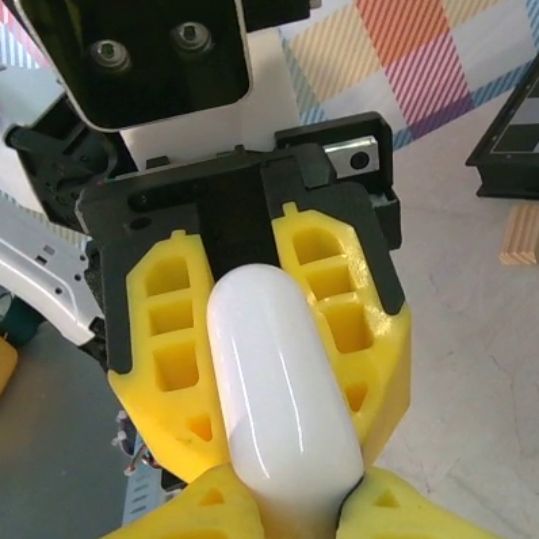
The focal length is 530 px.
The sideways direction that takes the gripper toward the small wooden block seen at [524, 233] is right.
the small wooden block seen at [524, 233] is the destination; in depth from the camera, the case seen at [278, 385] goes farther
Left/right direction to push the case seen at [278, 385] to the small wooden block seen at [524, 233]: right.
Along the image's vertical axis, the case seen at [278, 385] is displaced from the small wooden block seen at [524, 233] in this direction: down.
